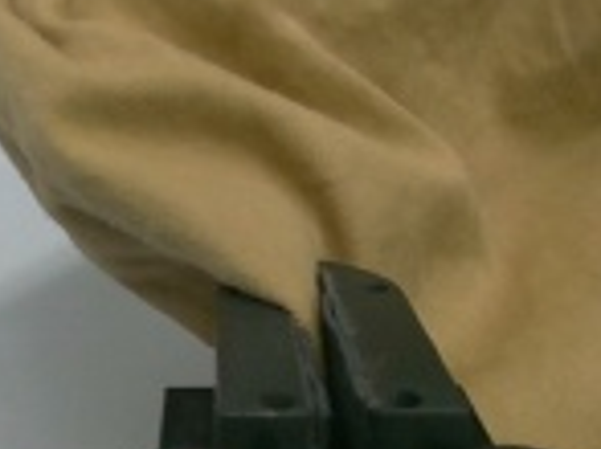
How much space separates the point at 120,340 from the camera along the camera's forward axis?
22.8 centimetres

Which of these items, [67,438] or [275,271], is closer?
[275,271]

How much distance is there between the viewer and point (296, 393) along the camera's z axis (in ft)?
0.257

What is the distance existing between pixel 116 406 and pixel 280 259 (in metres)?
0.131

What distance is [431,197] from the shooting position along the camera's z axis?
118 millimetres

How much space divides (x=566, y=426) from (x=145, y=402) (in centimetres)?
12.6

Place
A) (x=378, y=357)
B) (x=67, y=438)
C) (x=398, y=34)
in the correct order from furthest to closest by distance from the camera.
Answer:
1. (x=67, y=438)
2. (x=398, y=34)
3. (x=378, y=357)

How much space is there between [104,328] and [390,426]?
16.7 cm

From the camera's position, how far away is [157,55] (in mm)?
101

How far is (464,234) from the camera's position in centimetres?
12.3

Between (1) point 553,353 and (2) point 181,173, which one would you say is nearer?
(2) point 181,173

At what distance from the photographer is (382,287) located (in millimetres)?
99

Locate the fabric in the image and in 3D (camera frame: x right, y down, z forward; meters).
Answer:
[423,51], at (0.018, -0.025, 0.134)

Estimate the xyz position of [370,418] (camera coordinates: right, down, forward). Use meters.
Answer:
(0.006, 0.016, 0.074)

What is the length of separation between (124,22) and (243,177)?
0.026 m

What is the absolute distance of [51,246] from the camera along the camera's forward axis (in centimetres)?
24.4

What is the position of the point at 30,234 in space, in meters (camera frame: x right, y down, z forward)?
(-0.077, 0.003, 0.246)

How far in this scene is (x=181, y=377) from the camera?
225 millimetres
